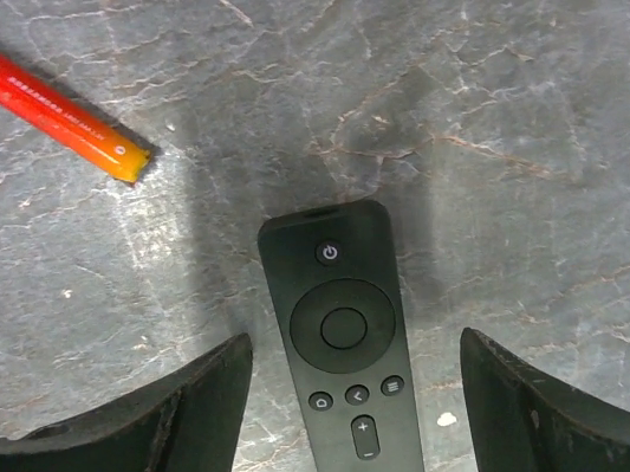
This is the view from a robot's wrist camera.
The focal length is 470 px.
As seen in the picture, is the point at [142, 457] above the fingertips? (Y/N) N.
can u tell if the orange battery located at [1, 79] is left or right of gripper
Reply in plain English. Relative to my fingers, the orange battery is on my left.
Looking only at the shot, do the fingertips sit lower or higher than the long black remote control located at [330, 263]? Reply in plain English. In the shot, the fingertips appear lower than the long black remote control located at [330, 263].
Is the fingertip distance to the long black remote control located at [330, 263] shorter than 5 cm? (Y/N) Y
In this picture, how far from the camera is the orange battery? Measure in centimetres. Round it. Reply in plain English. The image puts the orange battery at a depth of 11 cm.
